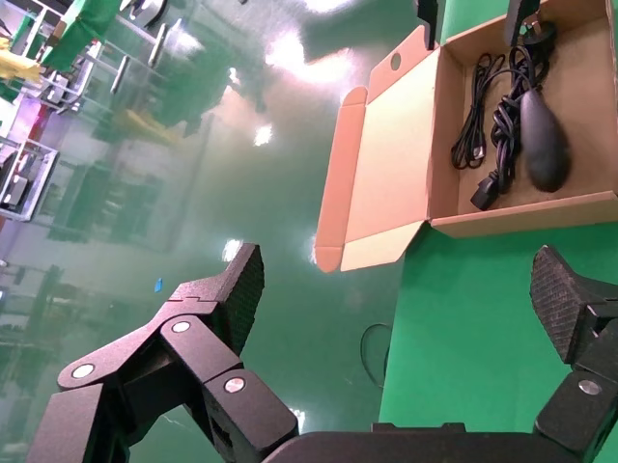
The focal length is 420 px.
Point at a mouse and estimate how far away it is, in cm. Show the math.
Pixel: (546, 147)
Opposite edges: (521, 143), (566, 137)
Apparent size = √((566 − 521)² + (143 − 137)²) = 45 px
Real size ≈ 4.3 cm
Distance from the camera = focal length × real size ÷ apparent size = 420 × 4.3 ÷ 45 = 40.1 cm
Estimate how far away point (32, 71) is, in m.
3.594
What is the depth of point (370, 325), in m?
1.404
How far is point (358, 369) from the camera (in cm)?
137.7
